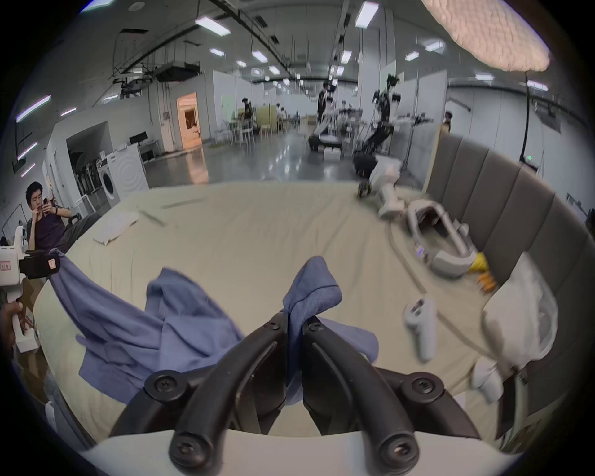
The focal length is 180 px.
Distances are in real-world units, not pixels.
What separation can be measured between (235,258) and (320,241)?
0.743ft

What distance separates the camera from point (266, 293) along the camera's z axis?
343 mm

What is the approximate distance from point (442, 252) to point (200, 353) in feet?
1.826

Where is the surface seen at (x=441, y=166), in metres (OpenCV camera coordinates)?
(0.675, -0.339, 0.602)

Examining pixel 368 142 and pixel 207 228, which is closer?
pixel 207 228

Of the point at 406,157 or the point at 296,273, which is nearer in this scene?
the point at 296,273

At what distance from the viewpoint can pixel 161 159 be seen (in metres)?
4.530

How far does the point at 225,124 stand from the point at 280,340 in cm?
732.6

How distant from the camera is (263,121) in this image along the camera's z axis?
17.679ft

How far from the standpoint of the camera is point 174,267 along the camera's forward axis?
0.381 m

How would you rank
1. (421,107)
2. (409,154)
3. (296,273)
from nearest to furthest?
(296,273), (421,107), (409,154)

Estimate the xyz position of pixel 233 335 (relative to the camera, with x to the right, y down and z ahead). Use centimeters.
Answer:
(-10.8, 16.5, 25.7)

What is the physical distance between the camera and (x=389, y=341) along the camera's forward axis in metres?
0.255

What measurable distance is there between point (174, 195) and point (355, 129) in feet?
12.750

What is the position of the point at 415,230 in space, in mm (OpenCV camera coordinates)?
(344, -22, 441)

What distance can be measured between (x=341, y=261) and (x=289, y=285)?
141mm

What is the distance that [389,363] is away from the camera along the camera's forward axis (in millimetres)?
224

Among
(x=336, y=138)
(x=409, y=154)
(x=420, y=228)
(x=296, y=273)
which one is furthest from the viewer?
(x=336, y=138)

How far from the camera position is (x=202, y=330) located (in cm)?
24.1

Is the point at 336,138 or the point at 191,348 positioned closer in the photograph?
the point at 191,348

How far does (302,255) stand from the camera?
0.427 metres

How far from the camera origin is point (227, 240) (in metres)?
0.468

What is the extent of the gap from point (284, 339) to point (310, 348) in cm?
1.4
